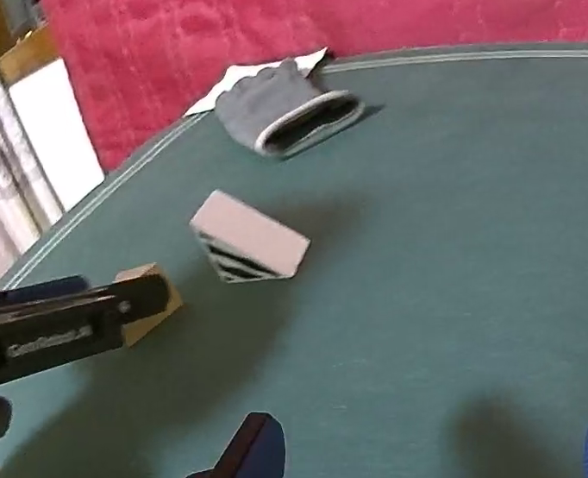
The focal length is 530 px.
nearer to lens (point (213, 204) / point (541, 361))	point (541, 361)
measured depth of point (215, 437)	20 centimeters
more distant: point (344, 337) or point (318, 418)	point (344, 337)
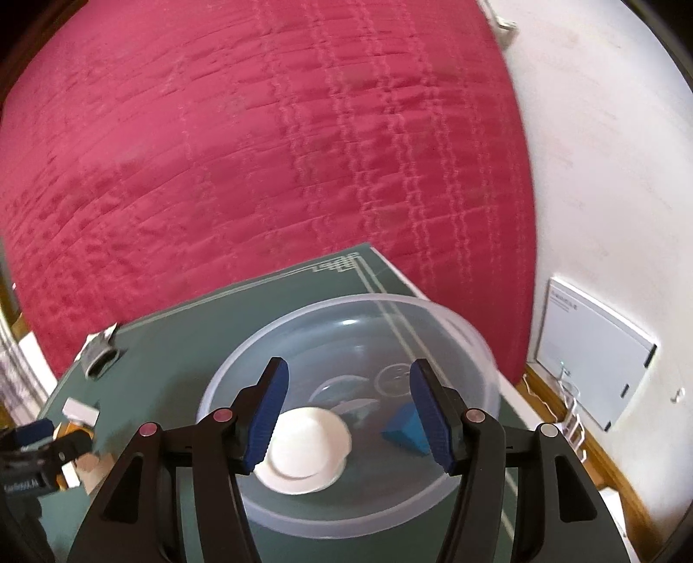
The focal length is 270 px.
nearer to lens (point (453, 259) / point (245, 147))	point (245, 147)
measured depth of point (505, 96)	44 centimeters
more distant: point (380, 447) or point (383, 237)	point (383, 237)
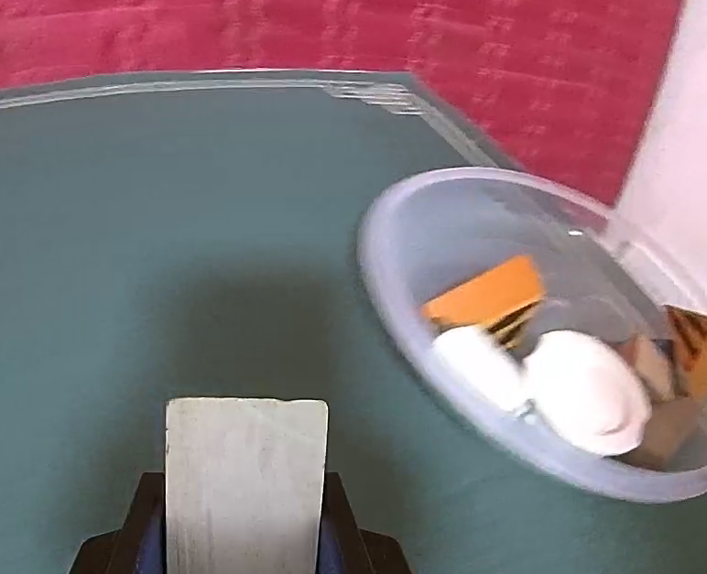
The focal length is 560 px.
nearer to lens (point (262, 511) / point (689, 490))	point (262, 511)
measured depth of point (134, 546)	8 centimeters
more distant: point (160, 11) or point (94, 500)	point (160, 11)
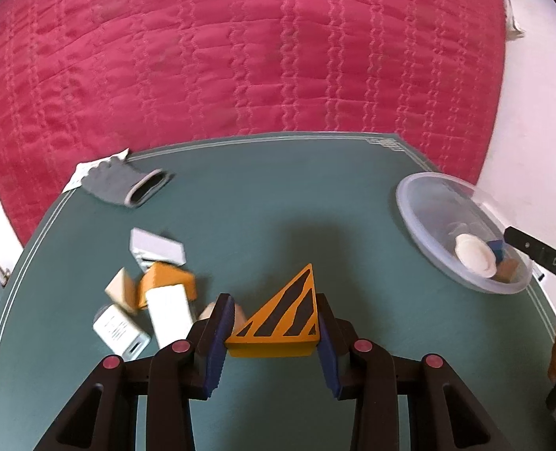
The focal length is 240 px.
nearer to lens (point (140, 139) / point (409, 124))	point (140, 139)
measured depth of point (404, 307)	19 centimeters
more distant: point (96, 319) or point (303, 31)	point (303, 31)
